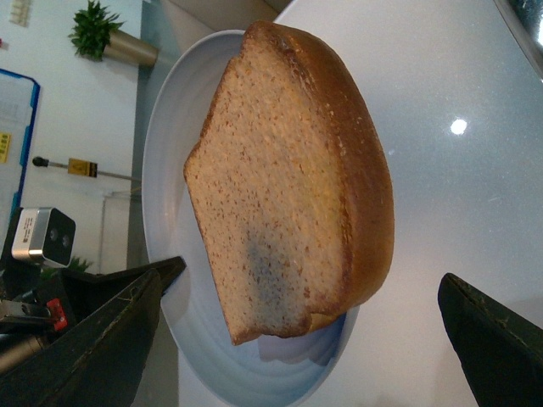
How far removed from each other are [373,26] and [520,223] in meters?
0.309

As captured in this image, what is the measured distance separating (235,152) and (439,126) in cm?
29.9

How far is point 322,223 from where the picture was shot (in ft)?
0.302

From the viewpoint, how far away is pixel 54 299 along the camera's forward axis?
20.8cm

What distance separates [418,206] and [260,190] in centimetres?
28.8

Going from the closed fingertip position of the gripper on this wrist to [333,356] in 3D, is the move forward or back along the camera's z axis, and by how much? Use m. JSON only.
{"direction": "forward", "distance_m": 0.030}

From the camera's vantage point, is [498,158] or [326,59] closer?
[326,59]

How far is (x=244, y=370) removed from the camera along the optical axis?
193 millimetres

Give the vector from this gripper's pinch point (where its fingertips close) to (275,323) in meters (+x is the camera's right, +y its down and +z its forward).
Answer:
(-0.006, 0.023, 0.033)

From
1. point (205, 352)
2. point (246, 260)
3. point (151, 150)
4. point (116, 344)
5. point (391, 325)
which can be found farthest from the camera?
point (391, 325)

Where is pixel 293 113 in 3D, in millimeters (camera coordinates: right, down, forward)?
(6, -27, 98)

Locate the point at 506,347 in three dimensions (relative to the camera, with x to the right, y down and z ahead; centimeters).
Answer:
(5.3, 3.2, 7.6)

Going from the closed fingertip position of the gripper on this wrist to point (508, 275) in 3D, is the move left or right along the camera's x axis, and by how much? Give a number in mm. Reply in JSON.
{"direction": "right", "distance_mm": 198}

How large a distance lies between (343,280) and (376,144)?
37 mm

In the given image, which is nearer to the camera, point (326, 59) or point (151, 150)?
point (326, 59)

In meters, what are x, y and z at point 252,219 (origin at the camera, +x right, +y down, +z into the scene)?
(-0.008, 0.005, 0.135)

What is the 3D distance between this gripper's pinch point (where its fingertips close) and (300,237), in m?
0.014

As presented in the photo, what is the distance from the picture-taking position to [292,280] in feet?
0.372

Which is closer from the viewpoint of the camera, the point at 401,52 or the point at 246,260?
the point at 246,260

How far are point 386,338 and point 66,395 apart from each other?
1.189 ft

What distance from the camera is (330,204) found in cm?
8.8

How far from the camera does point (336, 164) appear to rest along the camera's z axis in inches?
3.28

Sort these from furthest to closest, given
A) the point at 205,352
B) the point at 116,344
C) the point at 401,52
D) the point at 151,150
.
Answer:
the point at 401,52 > the point at 151,150 > the point at 205,352 > the point at 116,344

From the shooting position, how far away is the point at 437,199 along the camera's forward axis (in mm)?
347

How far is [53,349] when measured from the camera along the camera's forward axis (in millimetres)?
68

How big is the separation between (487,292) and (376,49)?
319 millimetres

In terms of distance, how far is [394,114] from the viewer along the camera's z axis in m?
0.402
